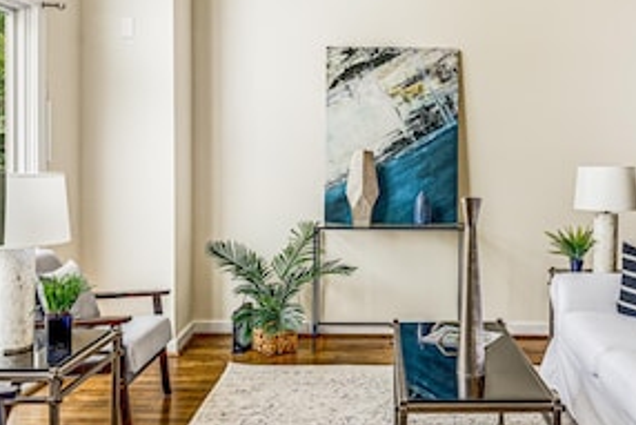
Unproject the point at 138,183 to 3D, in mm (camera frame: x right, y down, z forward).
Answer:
(-1120, -195, 4733)

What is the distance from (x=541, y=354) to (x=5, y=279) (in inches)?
126

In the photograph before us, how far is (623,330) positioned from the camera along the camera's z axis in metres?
3.25

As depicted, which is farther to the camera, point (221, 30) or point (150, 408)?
point (221, 30)

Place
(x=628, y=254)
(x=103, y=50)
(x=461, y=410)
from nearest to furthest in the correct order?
(x=461, y=410) < (x=628, y=254) < (x=103, y=50)

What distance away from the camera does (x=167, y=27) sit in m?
4.62

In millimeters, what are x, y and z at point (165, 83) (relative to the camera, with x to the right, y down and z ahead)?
(-952, -824, 4655)

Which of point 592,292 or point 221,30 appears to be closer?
point 592,292

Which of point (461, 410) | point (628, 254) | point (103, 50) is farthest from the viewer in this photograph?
point (103, 50)

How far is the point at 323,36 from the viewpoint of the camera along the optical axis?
4950mm

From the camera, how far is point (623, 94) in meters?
4.85

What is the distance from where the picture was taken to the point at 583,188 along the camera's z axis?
4.11 meters

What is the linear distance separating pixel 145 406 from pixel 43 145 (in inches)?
63.4

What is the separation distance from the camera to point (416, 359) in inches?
113

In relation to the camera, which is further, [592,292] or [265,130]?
[265,130]

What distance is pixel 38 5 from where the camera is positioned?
4.25 metres

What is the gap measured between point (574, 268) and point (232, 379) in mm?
2150

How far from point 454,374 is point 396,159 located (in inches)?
96.5

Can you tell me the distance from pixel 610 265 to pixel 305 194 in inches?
80.7

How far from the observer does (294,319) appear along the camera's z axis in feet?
15.6

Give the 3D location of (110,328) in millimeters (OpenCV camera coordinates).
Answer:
(-891, 492, 3308)

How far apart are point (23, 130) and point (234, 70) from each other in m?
1.41

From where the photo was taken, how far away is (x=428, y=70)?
4866 millimetres
